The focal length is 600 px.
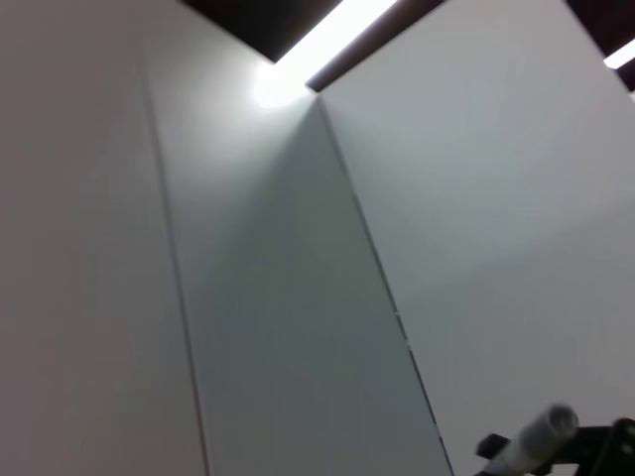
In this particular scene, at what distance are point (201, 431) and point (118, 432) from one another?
78 millimetres

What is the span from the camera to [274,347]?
2.017 feet

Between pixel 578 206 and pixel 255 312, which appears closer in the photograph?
pixel 255 312

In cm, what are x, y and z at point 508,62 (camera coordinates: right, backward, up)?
(29.0, -89.5, 26.2)

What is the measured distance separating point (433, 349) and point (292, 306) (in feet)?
0.85

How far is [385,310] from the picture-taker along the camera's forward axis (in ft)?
2.81

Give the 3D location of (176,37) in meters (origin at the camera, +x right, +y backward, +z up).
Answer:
(-0.170, -0.770, 0.259)

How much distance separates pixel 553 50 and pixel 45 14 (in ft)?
2.16

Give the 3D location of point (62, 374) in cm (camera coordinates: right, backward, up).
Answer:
(-17.0, -41.6, -9.1)

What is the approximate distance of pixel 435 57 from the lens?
0.98 m

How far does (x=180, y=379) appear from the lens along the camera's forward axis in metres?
0.50

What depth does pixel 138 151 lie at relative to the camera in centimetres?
59.6

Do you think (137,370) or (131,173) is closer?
(137,370)

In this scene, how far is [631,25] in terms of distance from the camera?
13.201ft

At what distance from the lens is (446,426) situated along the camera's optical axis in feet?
2.60

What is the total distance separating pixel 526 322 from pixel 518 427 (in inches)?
5.09

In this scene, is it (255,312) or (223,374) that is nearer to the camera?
(223,374)

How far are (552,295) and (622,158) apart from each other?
0.19m

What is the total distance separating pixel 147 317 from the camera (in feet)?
1.64

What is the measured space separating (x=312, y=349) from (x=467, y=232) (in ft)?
1.05

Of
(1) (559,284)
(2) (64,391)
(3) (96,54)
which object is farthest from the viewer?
(1) (559,284)

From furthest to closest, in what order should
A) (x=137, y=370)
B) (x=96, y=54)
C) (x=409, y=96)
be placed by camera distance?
(x=409, y=96) → (x=96, y=54) → (x=137, y=370)

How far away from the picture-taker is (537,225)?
0.80 meters
